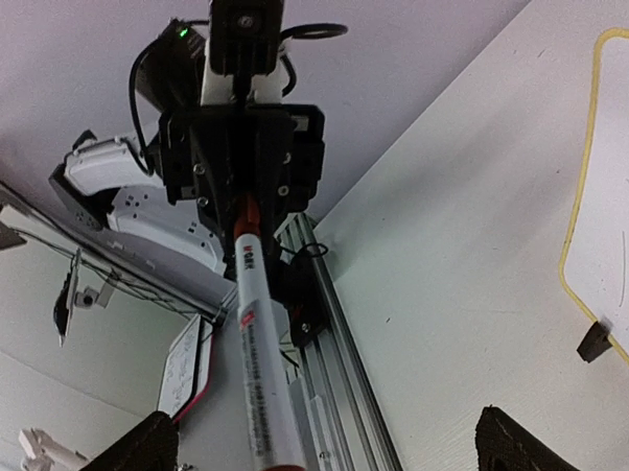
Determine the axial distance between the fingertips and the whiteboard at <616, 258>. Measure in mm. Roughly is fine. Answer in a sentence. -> Counting only the direction the gripper points, the whiteboard at <616, 258> is ahead of the jaw tips by 110 millimeters.
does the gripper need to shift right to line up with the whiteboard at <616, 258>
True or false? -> true
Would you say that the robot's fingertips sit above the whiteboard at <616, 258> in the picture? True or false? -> False.
